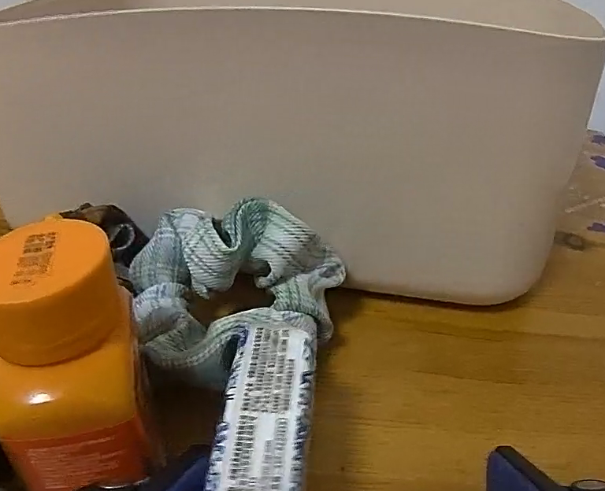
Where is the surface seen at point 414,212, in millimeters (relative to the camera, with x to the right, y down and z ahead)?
(40, -12, 211)

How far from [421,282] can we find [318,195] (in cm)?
5.5

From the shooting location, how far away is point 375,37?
0.577ft

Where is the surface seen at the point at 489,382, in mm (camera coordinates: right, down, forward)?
(68, 49, 202)

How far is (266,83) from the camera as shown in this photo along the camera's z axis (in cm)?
19.3

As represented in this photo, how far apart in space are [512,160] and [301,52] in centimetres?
7.9

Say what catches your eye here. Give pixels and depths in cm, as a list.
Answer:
- orange bottle (67,368): 12.4 cm
- green plaid scrunchie (240,258): 19.3 cm
- blue-white packet (264,439): 12.5 cm
- beige container (287,148): 20.6 cm

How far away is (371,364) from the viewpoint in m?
0.211

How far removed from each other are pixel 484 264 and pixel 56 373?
16.1 centimetres

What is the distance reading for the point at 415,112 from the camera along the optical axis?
0.616 feet

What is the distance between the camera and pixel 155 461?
0.143 metres

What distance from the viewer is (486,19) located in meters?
0.339

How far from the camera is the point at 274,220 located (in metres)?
0.195

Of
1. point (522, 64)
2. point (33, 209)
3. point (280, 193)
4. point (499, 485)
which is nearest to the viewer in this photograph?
point (499, 485)

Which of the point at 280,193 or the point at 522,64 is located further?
the point at 280,193

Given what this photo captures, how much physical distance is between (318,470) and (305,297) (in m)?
0.056

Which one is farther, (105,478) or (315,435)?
(315,435)

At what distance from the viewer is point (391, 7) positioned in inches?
14.06
